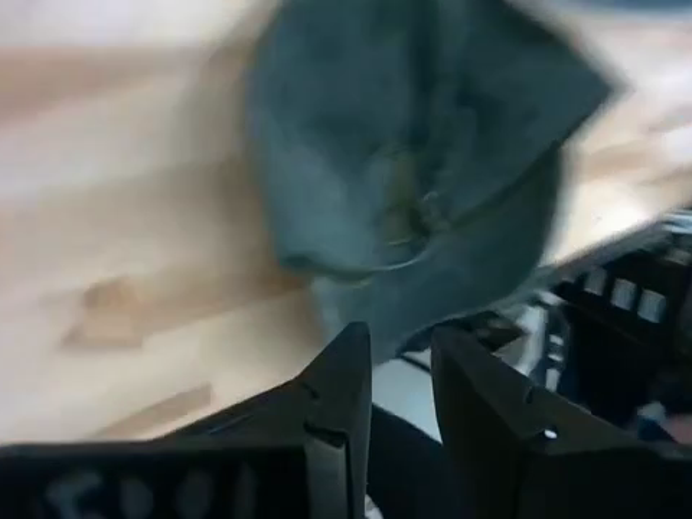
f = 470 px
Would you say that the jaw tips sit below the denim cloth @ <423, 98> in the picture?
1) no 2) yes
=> 2
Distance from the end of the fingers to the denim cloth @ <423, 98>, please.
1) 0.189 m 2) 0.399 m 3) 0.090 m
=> 1
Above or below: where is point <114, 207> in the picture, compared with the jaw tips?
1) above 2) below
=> 1
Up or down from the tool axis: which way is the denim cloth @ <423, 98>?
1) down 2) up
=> 2
